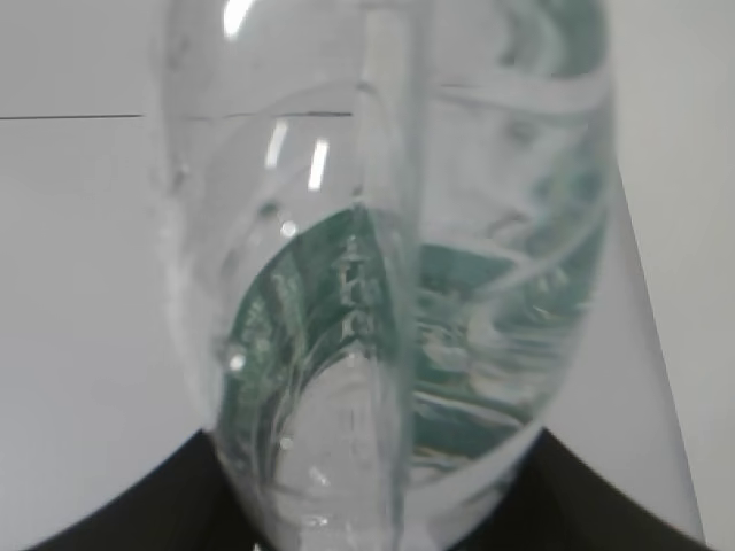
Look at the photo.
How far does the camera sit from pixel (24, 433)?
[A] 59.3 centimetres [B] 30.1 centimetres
B
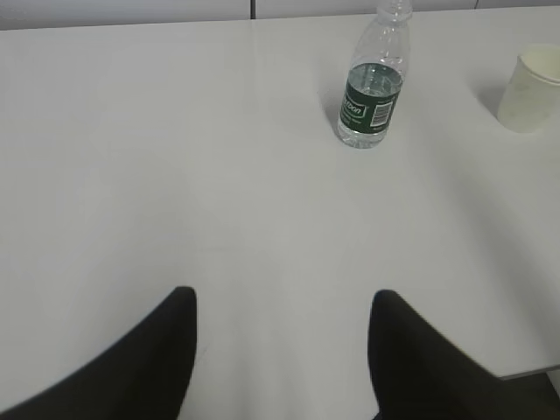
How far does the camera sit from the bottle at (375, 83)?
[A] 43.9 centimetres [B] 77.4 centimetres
A
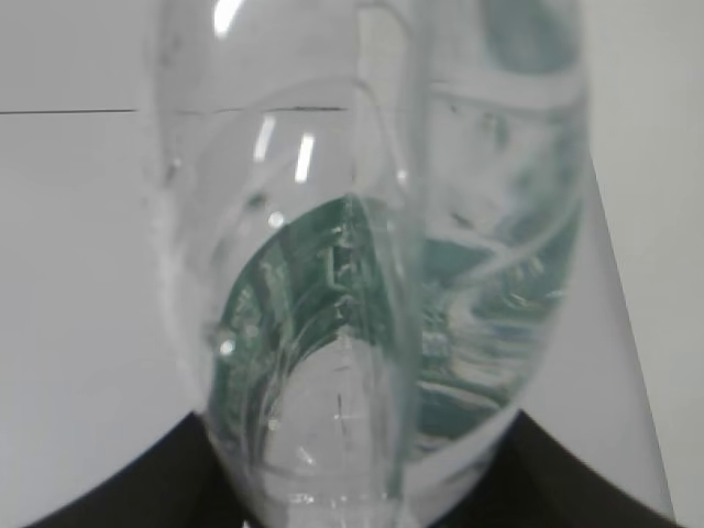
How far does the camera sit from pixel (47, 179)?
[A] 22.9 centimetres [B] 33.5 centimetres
B
